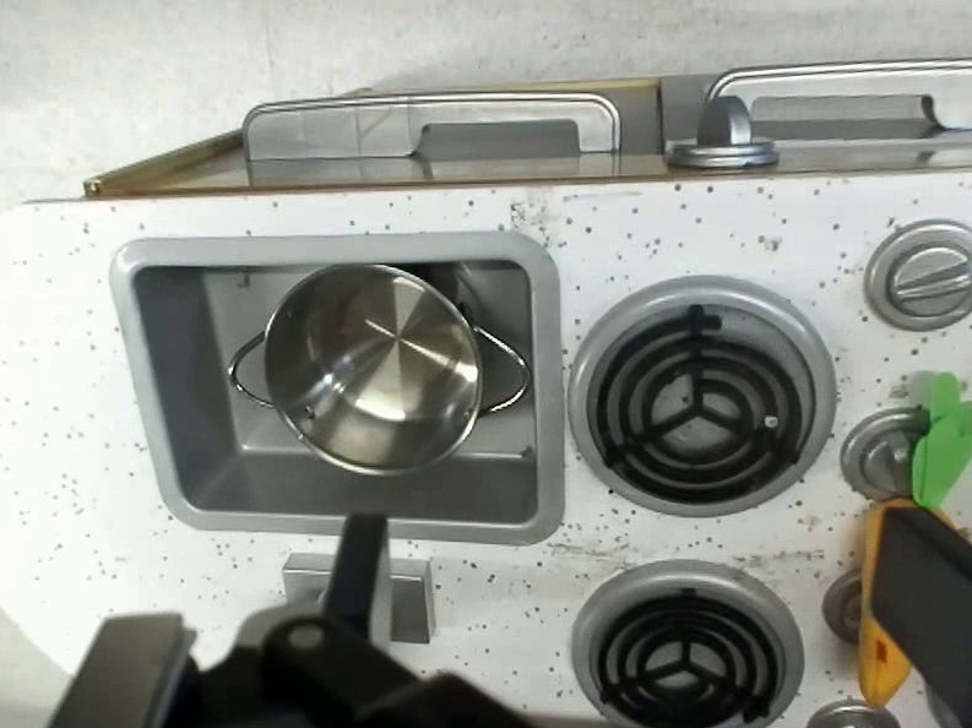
The silver pot near <373, 369> appears at a camera distance of 522mm.
The width of the silver pot near <373, 369> is 130mm.
The estimated depth of the sink near <272, 494> from the camera is 570mm.
distance from the silver pot near <373, 369> to the sink near <272, 494> is roughly 113mm
